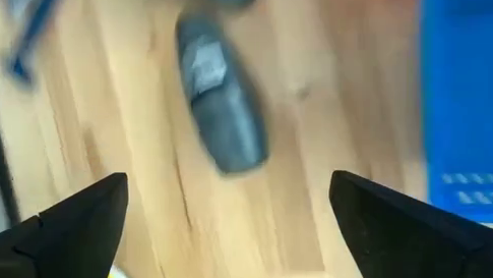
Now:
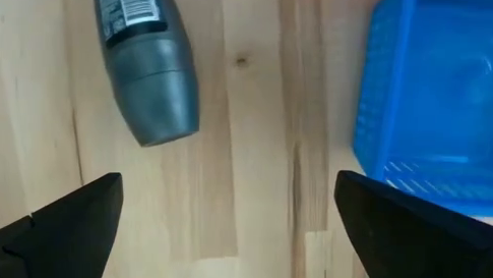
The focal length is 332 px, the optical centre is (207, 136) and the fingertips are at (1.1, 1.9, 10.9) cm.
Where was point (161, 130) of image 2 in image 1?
[236, 164]
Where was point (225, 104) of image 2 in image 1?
[293, 133]
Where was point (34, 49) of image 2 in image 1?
[144, 113]
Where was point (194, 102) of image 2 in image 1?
[261, 137]
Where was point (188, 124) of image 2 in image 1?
[257, 156]
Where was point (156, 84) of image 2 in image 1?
[228, 128]
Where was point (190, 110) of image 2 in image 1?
[258, 144]
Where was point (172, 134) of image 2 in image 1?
[245, 165]
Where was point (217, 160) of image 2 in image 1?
[293, 183]
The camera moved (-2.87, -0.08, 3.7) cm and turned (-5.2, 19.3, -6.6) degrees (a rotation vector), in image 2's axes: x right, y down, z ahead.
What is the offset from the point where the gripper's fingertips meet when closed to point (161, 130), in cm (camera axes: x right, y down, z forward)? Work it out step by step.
Match in image 1: (236, 164)
Lens distortion: small
With the camera's turn undone = (236, 164) rotated by (5.2, -19.3, 6.6) degrees = (121, 131)
Shift in x = 121 - 161 = -40 px
Pixels from centre = 121 - 207 = -86 px
Depth = (focal length * move right - pixels from centre * move ahead) / shift = (332 * (-2.87) - (-86) * 3.7) / (-40) = (-952.84 - (-318.2)) / (-40) = -634.64 / (-40) = 15.9 cm
Right of the camera = (x - centre x) * depth / focal length = (161 - 207) * 15.9 / 332 = -2.2 cm
Down from the camera = (y - centre y) * depth / focal length = (130 - 136) * 15.9 / 332 = -0.3 cm
Offset = (right, down, depth) - fingertips = (-2.2, -0.3, 15.9) - (1.1, 1.9, 10.9) = (-3.3, -2.2, 5.0) cm
Would the fingertips close on that exact spot? no
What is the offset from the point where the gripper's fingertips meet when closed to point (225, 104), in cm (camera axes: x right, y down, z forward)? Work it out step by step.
Match in image 1: (293, 133)
Lens distortion: small
With the camera's turn undone = (293, 133) rotated by (5.2, -19.3, 6.6) degrees = (181, 106)
Shift in x = 181 - 225 = -44 px
Pixels from centre = 181 - 207 = -26 px
Depth = (focal length * move right - pixels from centre * move ahead) / shift = (332 * (-2.87) - (-26) * 3.7) / (-44) = (-952.84 - (-96.2)) / (-44) = -856.64 / (-44) = 19.5 cm
Right of the camera = (x - centre x) * depth / focal length = (225 - 207) * 19.5 / 332 = 1.1 cm
Down from the camera = (y - centre y) * depth / focal length = (104 - 136) * 19.5 / 332 = -1.9 cm
Offset = (right, down, depth) - fingertips = (1.1, -1.9, 19.5) - (1.1, 1.9, 10.9) = (0.0, -3.8, 8.6) cm
Would the fingertips close on that exact spot? no
